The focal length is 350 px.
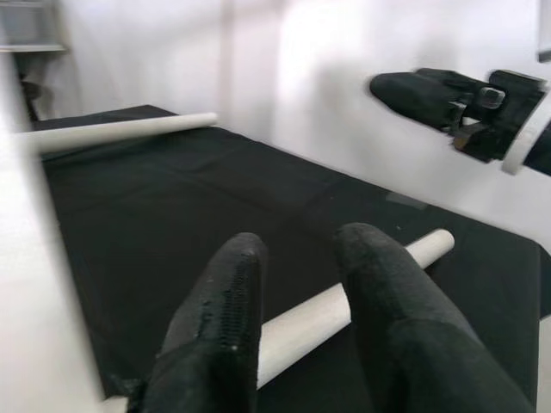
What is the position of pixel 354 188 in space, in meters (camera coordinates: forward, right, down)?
(0.534, 0.112, -0.028)

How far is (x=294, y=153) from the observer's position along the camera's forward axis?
2.146ft

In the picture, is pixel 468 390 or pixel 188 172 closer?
pixel 468 390

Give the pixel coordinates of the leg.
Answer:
[311, 323]

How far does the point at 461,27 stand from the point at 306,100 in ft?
0.814

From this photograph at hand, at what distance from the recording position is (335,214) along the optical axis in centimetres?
46.5

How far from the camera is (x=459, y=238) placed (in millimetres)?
435

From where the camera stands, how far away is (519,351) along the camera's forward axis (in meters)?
0.298

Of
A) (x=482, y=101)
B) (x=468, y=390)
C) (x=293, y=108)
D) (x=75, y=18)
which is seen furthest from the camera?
(x=75, y=18)

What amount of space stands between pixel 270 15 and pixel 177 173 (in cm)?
30.8

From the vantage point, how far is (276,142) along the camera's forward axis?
2.194 feet

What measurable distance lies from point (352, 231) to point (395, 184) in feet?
1.606

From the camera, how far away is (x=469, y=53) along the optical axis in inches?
17.19

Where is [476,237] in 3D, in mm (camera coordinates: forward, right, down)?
(442, 245, 37)

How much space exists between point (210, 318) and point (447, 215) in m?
0.481

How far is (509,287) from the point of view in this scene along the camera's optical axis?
366 mm

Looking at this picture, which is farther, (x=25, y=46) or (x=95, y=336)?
(x=25, y=46)

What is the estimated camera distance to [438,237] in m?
0.397
